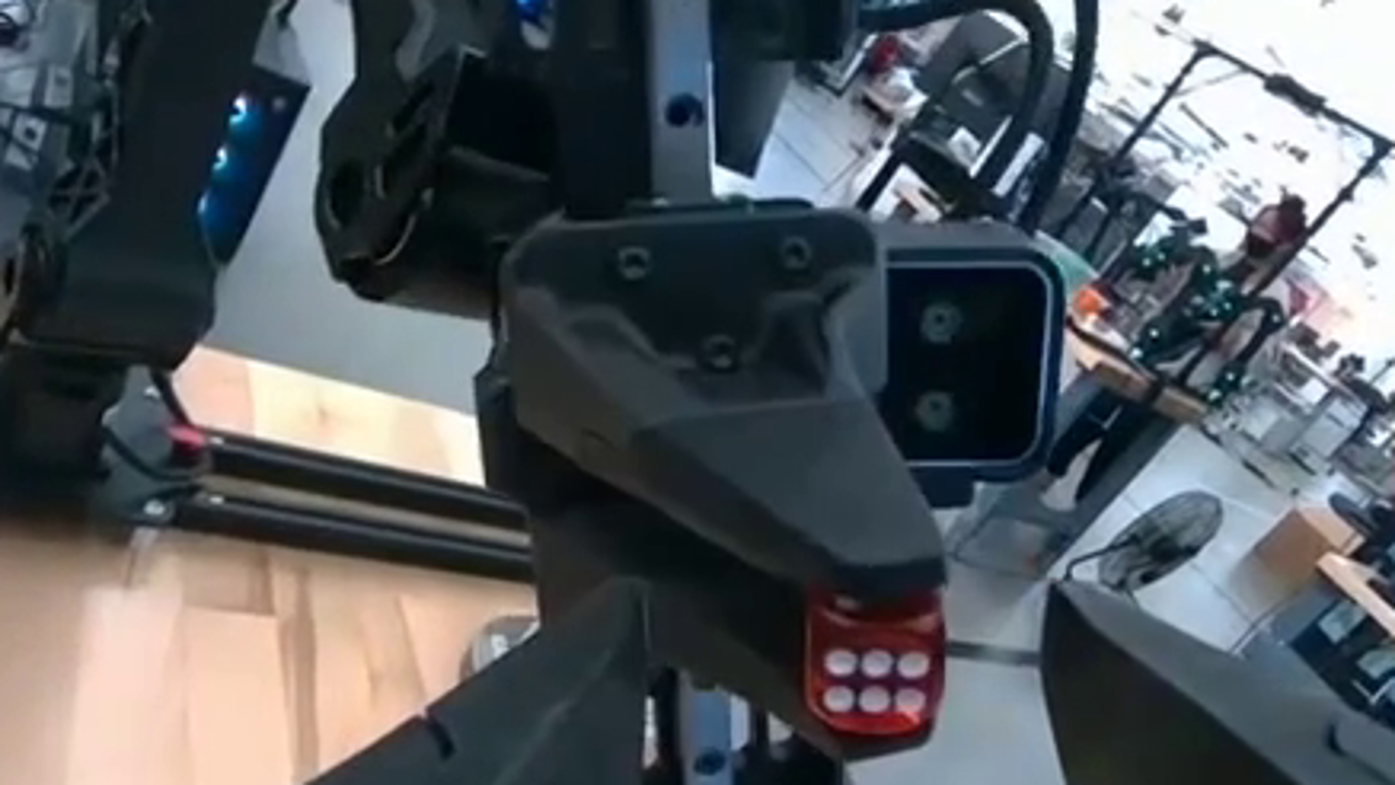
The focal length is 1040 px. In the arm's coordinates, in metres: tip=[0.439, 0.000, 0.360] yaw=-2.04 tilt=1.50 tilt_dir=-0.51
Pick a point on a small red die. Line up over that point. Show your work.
Small red die: at (869, 665)
Where the gripper would land: below the picture
Gap right in the picture ≈ 0.006 m
Gap up in the picture ≈ 0.005 m
Picture right, in the arm's axes = (cos(yaw), sin(yaw)) = (cos(-2.04), sin(-2.04)) = (-0.452, -0.892)
Picture up, in the arm's axes = (-sin(yaw), cos(yaw)) = (0.892, -0.452)
Move = gap right · picture right + gap up · picture up = 0.006 · (-0.452, -0.892) + 0.005 · (0.892, -0.452) = (0.002, -0.008) m
Target = tip + move = (0.439, 0.000) + (0.002, -0.008) = (0.441, -0.008) m
Distance to move = √(0.002² + (-0.008)²) = 0.008 m
Lined up already (within 0.02 m)? 0.008 < 0.02, so yes
